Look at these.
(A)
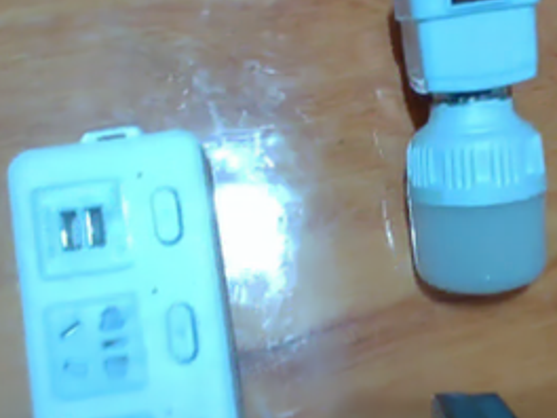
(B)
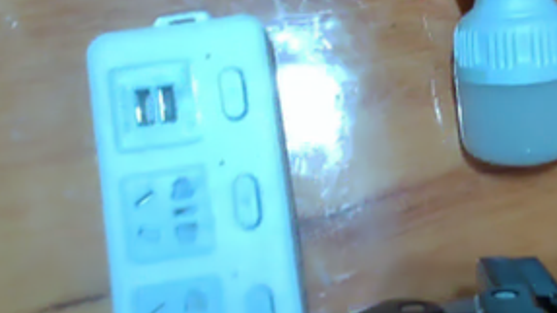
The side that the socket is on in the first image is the left.
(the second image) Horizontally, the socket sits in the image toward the left.
